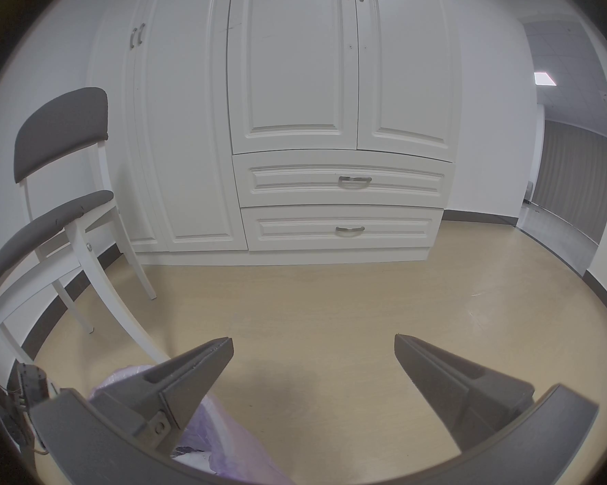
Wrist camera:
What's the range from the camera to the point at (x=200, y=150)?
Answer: 51.5 centimeters
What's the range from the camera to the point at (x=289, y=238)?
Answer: 67.6 centimeters
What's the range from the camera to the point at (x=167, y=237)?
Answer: 67.5 centimeters
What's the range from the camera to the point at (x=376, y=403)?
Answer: 27.7 centimeters
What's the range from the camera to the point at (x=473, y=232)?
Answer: 99.3 centimeters
